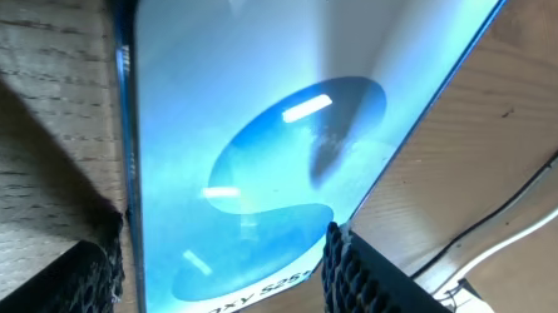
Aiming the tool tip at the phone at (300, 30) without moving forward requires 1.2 cm to the right and 5.6 cm up.
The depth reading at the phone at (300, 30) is 5.9 cm.
